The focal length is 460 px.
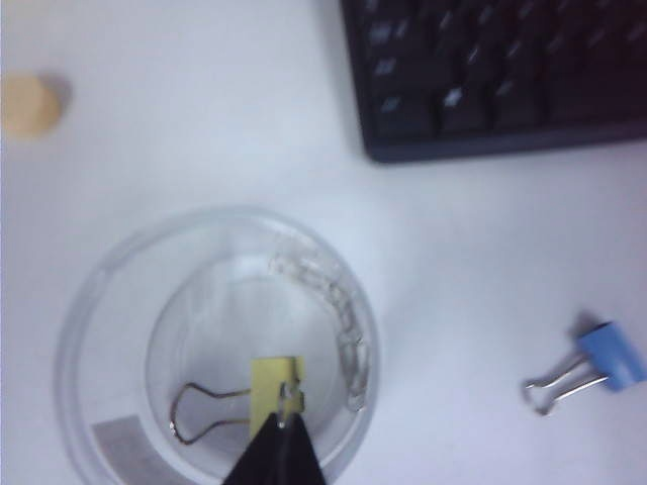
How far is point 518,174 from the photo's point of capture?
0.710 ft

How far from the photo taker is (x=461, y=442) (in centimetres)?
18.7

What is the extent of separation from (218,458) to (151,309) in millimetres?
70

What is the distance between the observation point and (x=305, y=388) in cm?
19.5

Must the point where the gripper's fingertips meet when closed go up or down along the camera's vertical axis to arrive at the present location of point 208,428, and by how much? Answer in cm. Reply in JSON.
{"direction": "down", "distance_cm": 3.9}

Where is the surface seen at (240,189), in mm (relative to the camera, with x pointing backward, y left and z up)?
(-220, 44, 26)

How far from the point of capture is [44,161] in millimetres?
228

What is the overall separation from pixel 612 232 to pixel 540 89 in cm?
7.2

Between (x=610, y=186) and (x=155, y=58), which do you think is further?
(x=155, y=58)

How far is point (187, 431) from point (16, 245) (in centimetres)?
12.0

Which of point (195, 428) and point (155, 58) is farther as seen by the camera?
point (155, 58)

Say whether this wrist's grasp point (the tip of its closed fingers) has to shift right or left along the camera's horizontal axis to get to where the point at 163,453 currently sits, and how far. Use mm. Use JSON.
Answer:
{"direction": "left", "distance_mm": 60}

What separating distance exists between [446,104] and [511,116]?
0.093ft

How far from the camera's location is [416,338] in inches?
7.83

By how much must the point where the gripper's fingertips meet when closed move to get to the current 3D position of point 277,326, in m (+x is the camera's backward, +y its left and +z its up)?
(-0.107, 0.015, 0.001)

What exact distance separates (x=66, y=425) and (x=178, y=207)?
0.343 feet

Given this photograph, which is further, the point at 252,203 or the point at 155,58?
the point at 155,58

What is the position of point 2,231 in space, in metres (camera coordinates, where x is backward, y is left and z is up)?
(-0.219, 0.156, 0.006)

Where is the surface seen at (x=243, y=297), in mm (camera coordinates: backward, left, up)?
(-206, 40, -24)

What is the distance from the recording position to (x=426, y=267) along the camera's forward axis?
20.7 cm

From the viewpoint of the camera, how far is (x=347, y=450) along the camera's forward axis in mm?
188

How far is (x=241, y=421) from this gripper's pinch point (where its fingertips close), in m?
0.107

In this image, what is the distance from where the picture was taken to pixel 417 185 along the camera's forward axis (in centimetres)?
21.7

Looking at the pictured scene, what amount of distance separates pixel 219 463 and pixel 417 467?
0.080 m

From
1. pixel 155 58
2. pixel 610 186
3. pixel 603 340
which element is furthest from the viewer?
pixel 155 58

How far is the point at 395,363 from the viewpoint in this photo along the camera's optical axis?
0.196m

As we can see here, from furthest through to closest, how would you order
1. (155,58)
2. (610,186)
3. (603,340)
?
(155,58)
(610,186)
(603,340)
